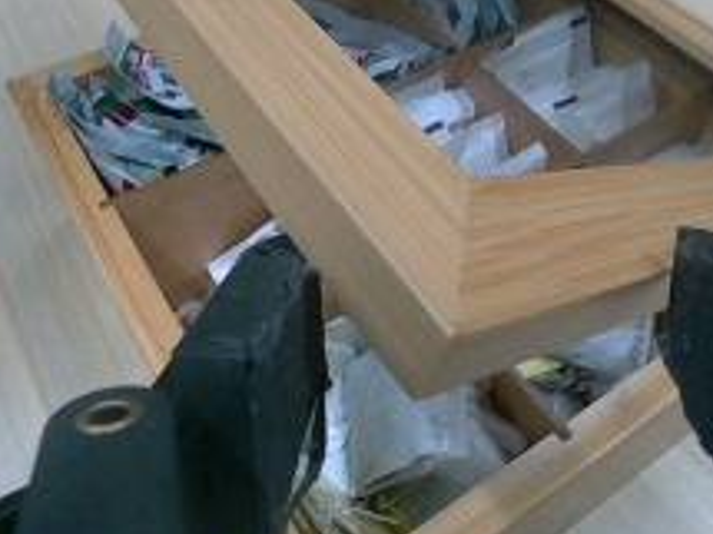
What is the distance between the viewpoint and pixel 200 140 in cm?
26.2

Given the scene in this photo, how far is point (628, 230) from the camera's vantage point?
109 millimetres

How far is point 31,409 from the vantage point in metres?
0.279

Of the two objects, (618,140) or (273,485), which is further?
(618,140)

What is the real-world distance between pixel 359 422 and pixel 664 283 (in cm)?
11.7

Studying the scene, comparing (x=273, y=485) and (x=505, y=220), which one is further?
(x=505, y=220)

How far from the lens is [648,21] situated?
10.70 inches

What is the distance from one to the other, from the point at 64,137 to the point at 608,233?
208 mm

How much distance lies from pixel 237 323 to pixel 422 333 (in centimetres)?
2.0

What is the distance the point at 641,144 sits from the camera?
249 mm

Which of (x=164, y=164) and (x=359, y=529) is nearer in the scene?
(x=359, y=529)

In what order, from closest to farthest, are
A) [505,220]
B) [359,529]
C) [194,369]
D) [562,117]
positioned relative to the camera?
[194,369] → [505,220] → [359,529] → [562,117]

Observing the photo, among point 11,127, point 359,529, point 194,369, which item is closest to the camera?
point 194,369

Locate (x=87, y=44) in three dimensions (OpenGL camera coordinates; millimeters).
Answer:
(-147, 123, -408)

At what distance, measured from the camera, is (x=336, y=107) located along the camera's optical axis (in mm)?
104

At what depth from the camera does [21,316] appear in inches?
11.95

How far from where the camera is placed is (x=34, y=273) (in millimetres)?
317

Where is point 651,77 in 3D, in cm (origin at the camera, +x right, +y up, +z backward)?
(11.9, 7.6, -27.6)

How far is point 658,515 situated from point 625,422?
80 millimetres

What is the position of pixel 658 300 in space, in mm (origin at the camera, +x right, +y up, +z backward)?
(48, -5, -110)

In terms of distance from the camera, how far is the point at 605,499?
0.239 meters
